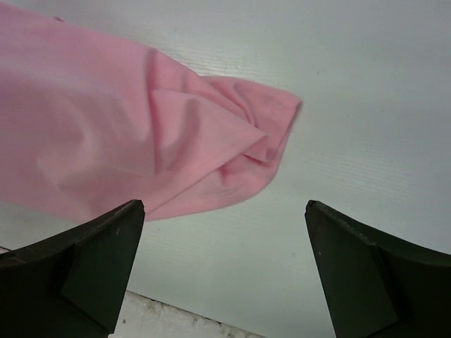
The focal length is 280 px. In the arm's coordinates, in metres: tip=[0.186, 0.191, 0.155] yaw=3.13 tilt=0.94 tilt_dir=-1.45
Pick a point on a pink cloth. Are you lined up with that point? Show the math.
Pink cloth: pixel (108, 123)
Where the gripper would land if lowered straight down: (251, 196)
Error right in the picture ≈ -0.155 m
Error up in the picture ≈ 0.082 m
Picture right, in the arm's axes = (cos(yaw), sin(yaw)) = (cos(3.13), sin(3.13)) = (-1.000, 0.012)
Picture up, in the arm's axes = (-sin(yaw), cos(yaw)) = (-0.012, -1.000)
Move = error right × picture right + error up × picture up = -0.155 × (-1.000, 0.012) + 0.082 × (-0.012, -1.000) = (0.154, -0.084) m
New position = tip + move = (0.186, 0.191) + (0.154, -0.084) = (0.340, 0.107) m
Distance to move = √(0.154² + (-0.084)²) = 0.175 m
Lined up (within 0.02 m)? 0.175 ≥ 0.02, so no
